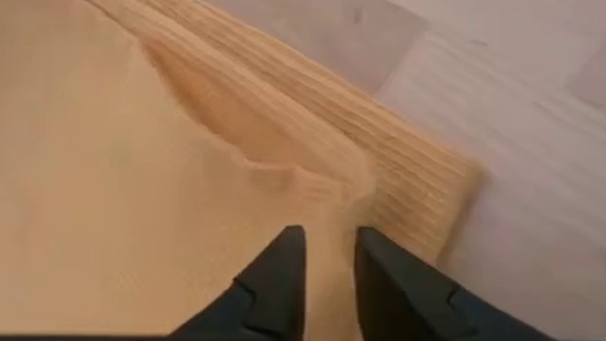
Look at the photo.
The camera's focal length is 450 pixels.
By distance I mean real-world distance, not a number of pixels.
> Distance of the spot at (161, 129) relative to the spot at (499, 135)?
Approximately 14.8 cm.
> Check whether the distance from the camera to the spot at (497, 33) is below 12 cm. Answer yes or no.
No.
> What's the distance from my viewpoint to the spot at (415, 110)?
Approximately 16.0 cm.
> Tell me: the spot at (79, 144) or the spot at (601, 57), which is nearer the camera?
The spot at (601, 57).
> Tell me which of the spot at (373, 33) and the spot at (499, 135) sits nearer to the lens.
The spot at (499, 135).
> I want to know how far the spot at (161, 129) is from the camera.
Approximately 21.3 cm.
